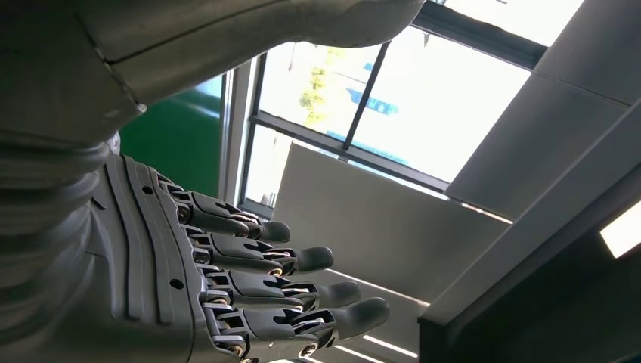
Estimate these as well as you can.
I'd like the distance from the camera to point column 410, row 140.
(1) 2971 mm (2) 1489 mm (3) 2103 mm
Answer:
1
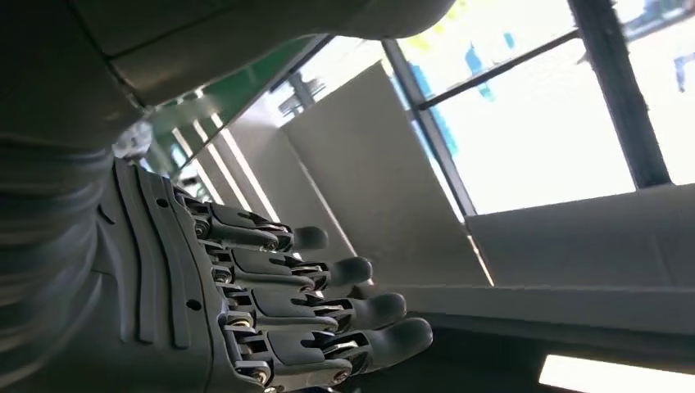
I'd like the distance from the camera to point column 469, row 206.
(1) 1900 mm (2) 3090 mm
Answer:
2
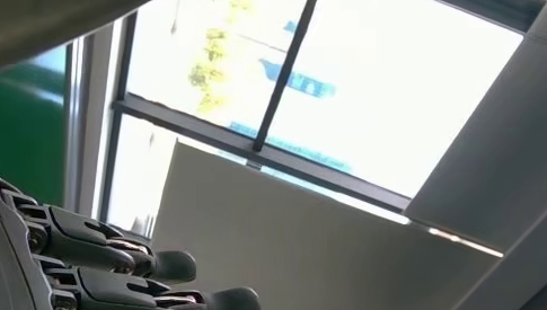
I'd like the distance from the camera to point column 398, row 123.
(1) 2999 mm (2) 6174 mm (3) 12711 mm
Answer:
1
